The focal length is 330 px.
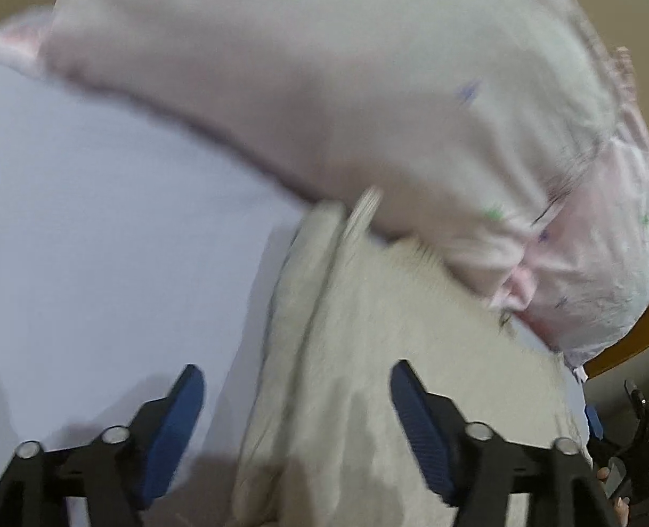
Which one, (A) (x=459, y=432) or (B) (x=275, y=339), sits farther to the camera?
(B) (x=275, y=339)

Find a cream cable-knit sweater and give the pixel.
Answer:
(369, 406)

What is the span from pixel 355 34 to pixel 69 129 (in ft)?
0.619

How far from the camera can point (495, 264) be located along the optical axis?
32.1 centimetres

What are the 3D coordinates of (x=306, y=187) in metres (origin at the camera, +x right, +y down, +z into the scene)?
(-0.013, -0.058, 0.248)

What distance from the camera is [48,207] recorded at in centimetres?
12.1

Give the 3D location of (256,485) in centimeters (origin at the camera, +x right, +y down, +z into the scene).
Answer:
(-2.8, 9.4, 11.5)

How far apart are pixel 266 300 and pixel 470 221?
207 mm

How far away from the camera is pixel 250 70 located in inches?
7.00

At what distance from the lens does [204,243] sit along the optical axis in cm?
17.0

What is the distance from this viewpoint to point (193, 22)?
15.2 cm

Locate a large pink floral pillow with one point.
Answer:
(353, 97)

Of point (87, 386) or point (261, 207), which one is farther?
point (261, 207)

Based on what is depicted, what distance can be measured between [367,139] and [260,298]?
132 millimetres

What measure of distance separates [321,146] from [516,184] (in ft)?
0.626

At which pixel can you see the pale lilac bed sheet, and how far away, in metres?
(33, 235), 0.109 metres

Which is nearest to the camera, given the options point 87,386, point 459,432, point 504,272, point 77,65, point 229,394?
point 459,432

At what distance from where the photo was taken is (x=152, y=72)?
0.570ft

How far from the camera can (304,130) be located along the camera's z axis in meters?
0.212

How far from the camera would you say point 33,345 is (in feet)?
0.291
